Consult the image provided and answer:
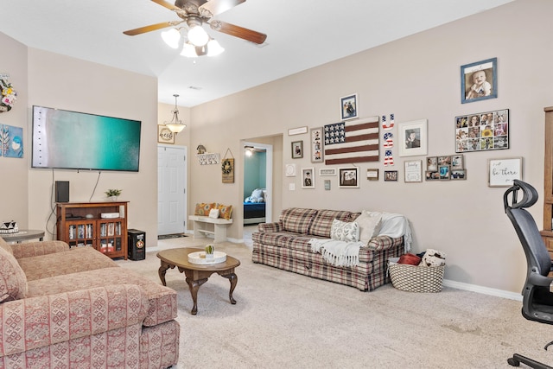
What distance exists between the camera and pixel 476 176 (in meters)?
3.62

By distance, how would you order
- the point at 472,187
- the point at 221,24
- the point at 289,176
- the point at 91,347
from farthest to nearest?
the point at 289,176 → the point at 472,187 → the point at 221,24 → the point at 91,347

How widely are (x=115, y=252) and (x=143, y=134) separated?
79.8 inches

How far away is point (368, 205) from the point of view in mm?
4562

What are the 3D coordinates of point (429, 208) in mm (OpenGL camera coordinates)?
(1844, -291, -3971)

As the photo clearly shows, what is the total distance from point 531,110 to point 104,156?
219 inches

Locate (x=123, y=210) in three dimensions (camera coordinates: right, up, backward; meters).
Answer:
(-2.40, -0.41, -5.21)

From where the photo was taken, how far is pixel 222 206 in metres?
6.89

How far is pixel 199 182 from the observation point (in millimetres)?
7703

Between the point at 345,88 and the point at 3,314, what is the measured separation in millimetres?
4507

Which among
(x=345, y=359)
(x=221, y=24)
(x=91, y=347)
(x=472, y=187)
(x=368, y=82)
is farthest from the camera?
(x=368, y=82)

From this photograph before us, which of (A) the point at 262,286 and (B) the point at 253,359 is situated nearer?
(B) the point at 253,359

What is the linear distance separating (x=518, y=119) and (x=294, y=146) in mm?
3100

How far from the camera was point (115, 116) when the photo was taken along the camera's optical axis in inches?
210

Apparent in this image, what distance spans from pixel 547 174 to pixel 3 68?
6.15 meters

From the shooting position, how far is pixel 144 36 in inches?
165

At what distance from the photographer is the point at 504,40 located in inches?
136

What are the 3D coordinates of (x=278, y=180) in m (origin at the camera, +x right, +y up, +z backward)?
(0.05, 0.09, -7.25)

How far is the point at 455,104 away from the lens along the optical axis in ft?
12.4

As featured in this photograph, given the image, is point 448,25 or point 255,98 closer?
point 448,25

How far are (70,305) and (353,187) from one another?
3.79 metres

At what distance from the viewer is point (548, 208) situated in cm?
305

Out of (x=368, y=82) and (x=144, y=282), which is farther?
(x=368, y=82)
